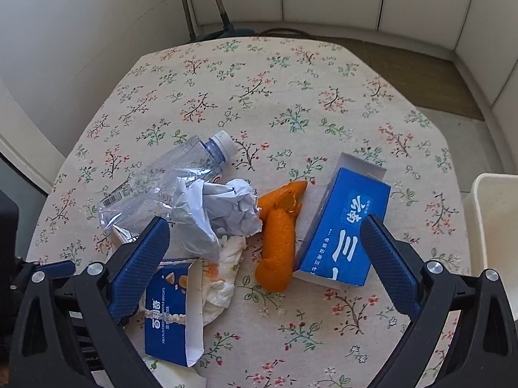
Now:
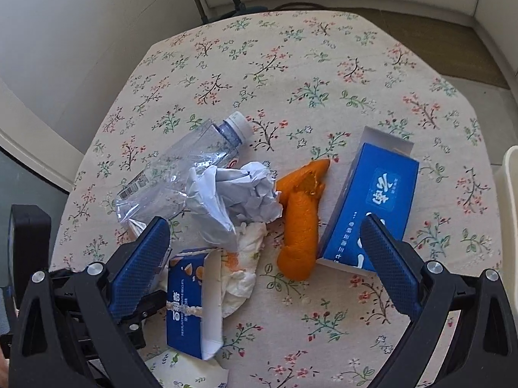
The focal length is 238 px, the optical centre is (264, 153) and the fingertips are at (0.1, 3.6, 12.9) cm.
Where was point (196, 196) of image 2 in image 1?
[184, 206]
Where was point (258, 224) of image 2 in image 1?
[238, 237]
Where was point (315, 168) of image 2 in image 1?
[294, 188]
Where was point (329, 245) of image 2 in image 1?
[305, 259]
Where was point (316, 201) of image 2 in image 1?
[294, 219]
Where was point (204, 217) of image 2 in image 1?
[191, 227]
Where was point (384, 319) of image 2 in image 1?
[357, 330]
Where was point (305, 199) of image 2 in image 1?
[284, 216]
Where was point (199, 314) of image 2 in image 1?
[183, 322]
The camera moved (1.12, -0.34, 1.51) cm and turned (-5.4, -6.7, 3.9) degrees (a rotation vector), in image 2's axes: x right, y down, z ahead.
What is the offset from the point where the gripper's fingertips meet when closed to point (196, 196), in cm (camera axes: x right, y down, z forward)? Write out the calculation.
In image 1: (184, 206)
Lens distortion: too large to triangulate
Depth by eye ≈ 16.2 cm
Right of the camera ≈ -4.9 cm
Down from the camera ≈ 3.1 cm
From the fingertips = (right, down, depth) − fingertips = (-4.9, 3.1, 16.2) − (0.1, 3.6, 12.9) = (-5.0, -0.5, 3.3) cm
Would closing now pinch that exact spot? no
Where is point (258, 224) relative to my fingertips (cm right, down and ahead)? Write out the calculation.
In image 1: (238, 237)
Lens distortion: small
Without the rotation = (238, 237) rotated by (5.4, 6.7, -3.9) degrees = (271, 213)
Parallax in x = 271 − 258 = 13 px
Pixels from centre = 271 − 264 = 7 px
Depth = (focal length × move right − pixels from centre × move ahead) / parallax = (238 × 1.12 − 7 × 1.51) / 13 = (266.56 − 10.57) / 13 = 255.99 / 13 = 19.7 cm
Right of the camera ≈ -0.6 cm
Down from the camera ≈ 6.1 cm
From the fingertips = (right, down, depth) − fingertips = (-0.6, 6.1, 19.7) − (0.1, 3.6, 12.9) = (-0.7, 2.5, 6.8) cm
Would closing now pinch that exact spot? no
